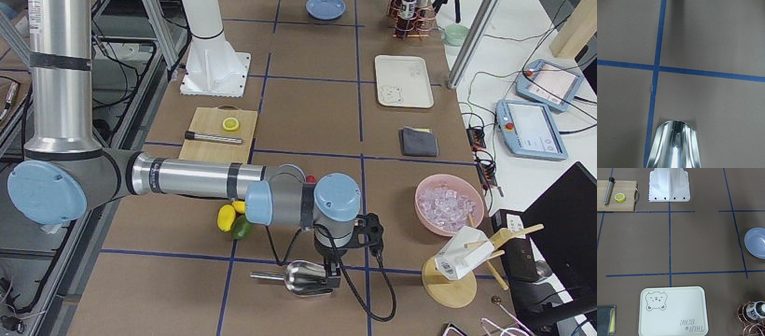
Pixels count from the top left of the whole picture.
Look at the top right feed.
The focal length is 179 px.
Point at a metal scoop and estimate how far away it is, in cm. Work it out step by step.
Position in the image: (673, 158)
Edge pixels: (650, 153), (699, 153)
Span in the image = 699 − 650 = 49 px
True span ≈ 8.9 cm
Distance = focal length × true span / span in the image = 179 × 8.9 / 49 = 32.5 cm
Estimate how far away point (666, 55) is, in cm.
34.0
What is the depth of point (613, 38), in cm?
33.7
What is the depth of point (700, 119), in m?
0.34
